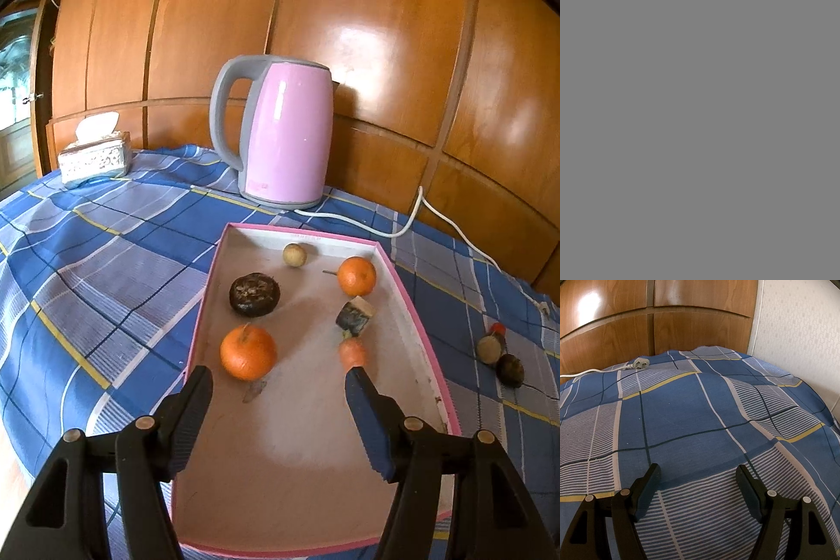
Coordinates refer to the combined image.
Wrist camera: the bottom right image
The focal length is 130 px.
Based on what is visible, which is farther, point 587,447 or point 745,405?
point 745,405

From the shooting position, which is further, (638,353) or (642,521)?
(638,353)

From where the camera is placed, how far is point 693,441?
0.143 meters

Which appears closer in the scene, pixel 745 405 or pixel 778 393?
pixel 745 405

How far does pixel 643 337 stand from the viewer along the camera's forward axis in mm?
323

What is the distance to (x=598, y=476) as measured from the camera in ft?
0.316

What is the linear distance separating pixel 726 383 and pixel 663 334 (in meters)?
0.305

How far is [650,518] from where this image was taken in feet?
0.258

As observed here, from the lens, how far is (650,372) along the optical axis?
0.688ft

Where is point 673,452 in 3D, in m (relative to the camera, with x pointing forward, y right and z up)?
(0.130, -0.027, -0.033)

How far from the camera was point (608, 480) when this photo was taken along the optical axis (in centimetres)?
9.6

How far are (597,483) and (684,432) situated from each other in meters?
0.114

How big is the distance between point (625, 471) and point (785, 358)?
1.700 feet

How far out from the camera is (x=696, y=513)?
0.087 m

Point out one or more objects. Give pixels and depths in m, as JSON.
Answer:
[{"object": "cloth", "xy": [679, 413], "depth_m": 0.175}]

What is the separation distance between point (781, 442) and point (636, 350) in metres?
0.437

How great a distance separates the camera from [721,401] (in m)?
0.192

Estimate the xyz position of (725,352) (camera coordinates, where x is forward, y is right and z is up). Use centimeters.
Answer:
(40.2, 8.4, 22.8)
